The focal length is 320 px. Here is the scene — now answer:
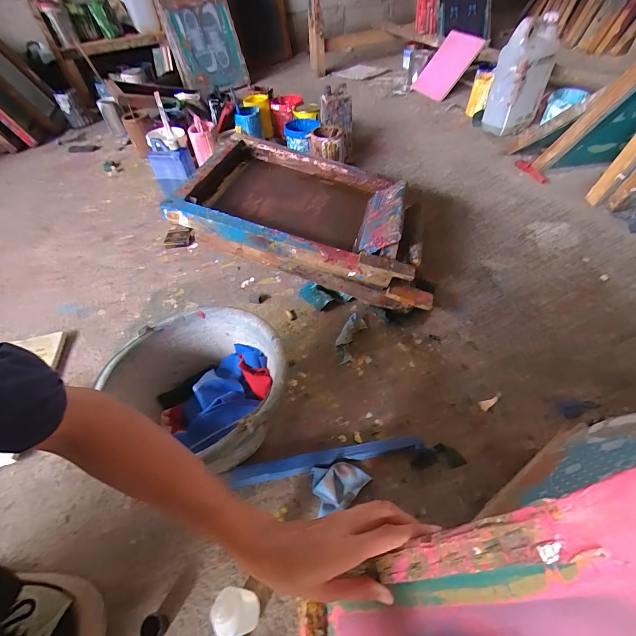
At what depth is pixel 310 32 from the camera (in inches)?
87.57

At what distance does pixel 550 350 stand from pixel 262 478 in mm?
568

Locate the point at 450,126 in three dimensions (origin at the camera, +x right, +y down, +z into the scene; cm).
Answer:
(55.8, -81.0, 136.2)

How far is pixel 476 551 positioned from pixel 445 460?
1.022 feet

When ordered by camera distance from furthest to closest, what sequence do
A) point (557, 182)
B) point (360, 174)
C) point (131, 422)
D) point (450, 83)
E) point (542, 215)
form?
point (450, 83) → point (557, 182) → point (542, 215) → point (360, 174) → point (131, 422)

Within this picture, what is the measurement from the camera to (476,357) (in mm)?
607

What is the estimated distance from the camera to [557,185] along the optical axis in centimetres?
100.3

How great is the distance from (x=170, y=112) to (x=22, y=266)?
0.779m

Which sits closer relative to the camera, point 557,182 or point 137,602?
point 137,602

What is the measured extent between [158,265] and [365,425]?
671 millimetres

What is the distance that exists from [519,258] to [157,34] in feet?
7.262

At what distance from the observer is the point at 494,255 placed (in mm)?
796

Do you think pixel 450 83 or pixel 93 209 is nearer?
pixel 93 209

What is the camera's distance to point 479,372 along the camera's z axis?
583 millimetres

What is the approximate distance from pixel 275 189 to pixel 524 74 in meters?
1.032

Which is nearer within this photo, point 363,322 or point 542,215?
point 363,322

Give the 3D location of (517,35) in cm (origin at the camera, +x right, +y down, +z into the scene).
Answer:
(65.2, -92.1, 105.2)

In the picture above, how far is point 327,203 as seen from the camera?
30.78 inches

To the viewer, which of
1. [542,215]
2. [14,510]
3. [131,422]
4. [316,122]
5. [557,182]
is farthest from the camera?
[316,122]

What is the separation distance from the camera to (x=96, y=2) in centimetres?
165.0

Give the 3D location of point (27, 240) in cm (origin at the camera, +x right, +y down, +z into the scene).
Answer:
(-86.7, -23.1, 96.2)

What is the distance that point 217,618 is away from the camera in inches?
12.49

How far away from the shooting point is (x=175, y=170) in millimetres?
861
